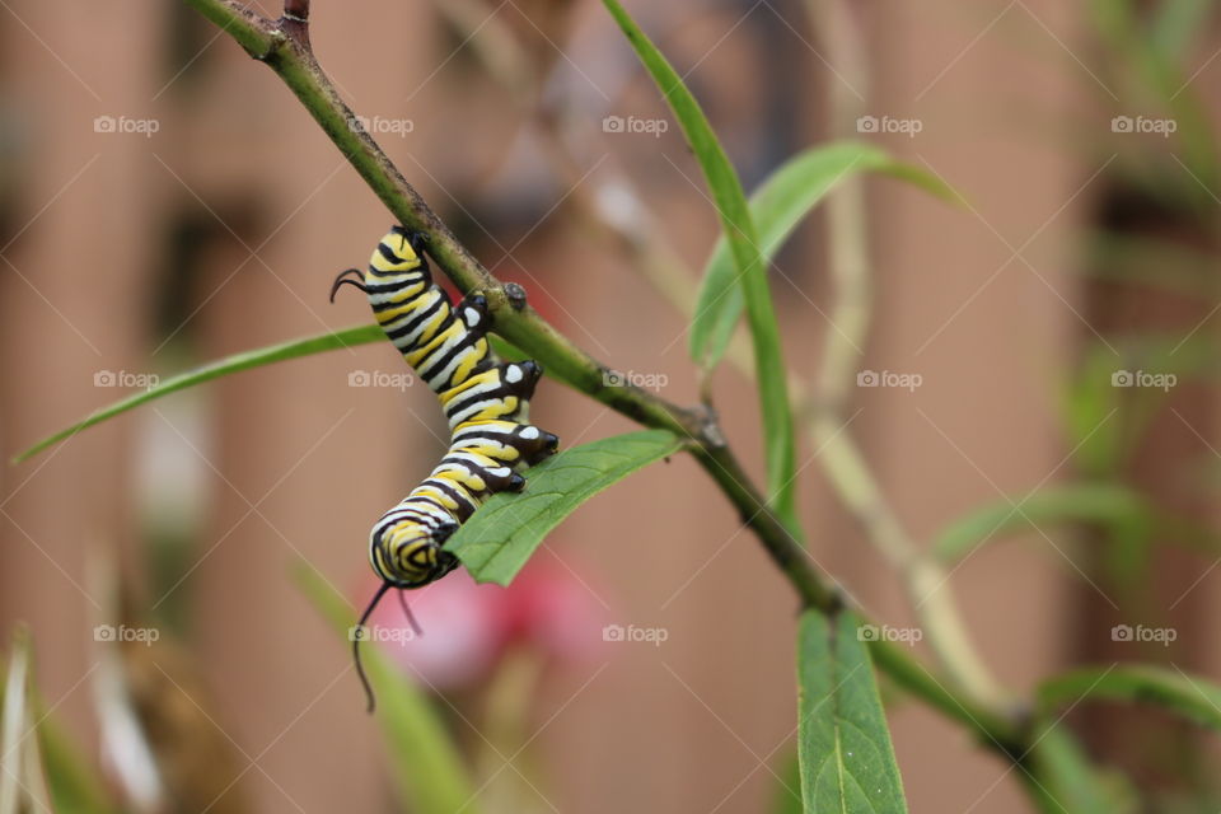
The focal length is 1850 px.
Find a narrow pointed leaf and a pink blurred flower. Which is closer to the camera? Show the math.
Narrow pointed leaf: at (238, 366), depth ≈ 16.5 cm
Pink blurred flower: at (487, 623), depth ≈ 33.2 cm
Comparison: 16.5 < 33.2
Closer to the camera: narrow pointed leaf
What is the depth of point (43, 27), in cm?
41.6
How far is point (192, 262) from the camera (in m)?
0.425
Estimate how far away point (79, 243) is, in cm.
41.6
